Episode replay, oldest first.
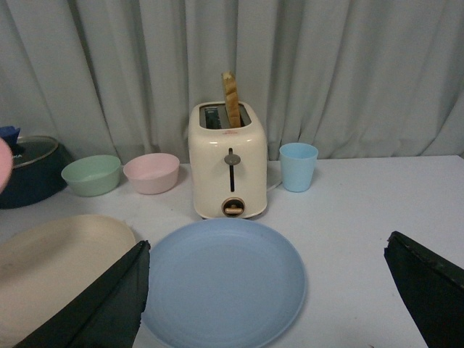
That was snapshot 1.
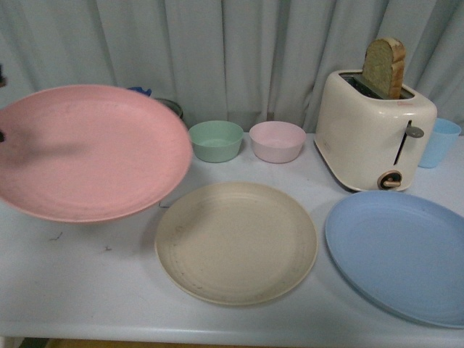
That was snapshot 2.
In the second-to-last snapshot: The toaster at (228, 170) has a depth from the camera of 456 mm.
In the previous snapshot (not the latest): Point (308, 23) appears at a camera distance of 528 mm.
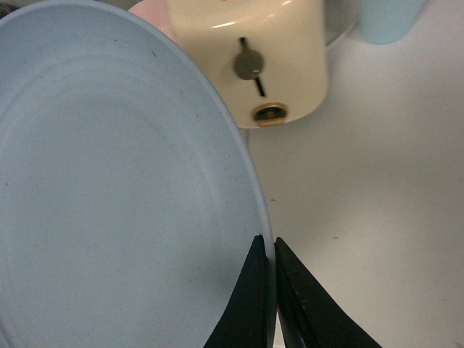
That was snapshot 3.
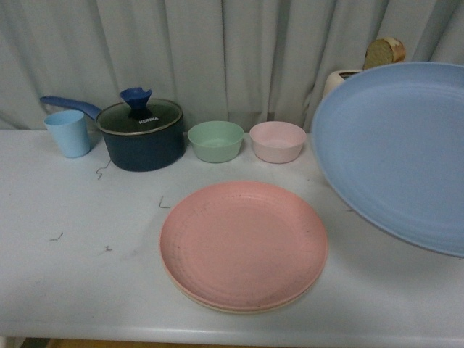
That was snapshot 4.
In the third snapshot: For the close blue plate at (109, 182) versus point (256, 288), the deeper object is the close blue plate at (109, 182).
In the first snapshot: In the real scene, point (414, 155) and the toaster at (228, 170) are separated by 552 mm, point to point.
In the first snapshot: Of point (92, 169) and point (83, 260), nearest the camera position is point (83, 260).
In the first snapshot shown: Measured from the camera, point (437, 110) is 653 mm away.
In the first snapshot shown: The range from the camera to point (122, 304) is 79 mm.
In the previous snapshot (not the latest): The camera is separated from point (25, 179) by 161 mm.
